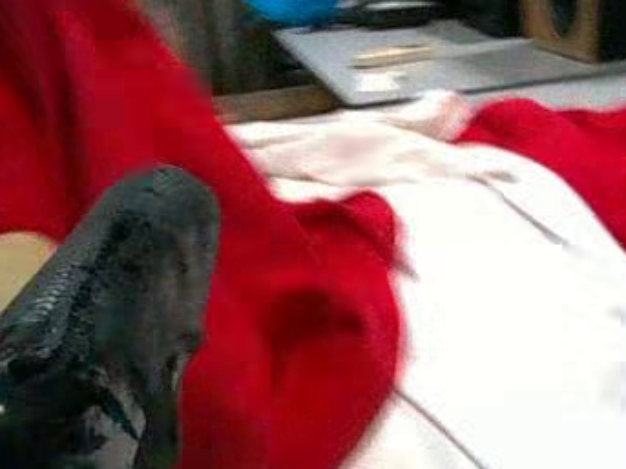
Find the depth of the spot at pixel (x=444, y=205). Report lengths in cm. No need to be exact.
The camera is 39 centimeters from the spot at pixel (x=444, y=205).

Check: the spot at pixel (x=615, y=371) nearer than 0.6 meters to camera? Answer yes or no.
Yes

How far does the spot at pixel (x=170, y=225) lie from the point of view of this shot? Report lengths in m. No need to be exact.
0.09 meters, roughly.

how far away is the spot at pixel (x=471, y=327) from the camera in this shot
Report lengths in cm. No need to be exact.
About 30 centimeters from the camera.

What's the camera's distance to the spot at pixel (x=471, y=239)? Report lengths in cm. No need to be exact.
It's about 35 centimeters away.

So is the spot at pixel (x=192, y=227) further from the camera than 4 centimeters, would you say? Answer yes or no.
Yes

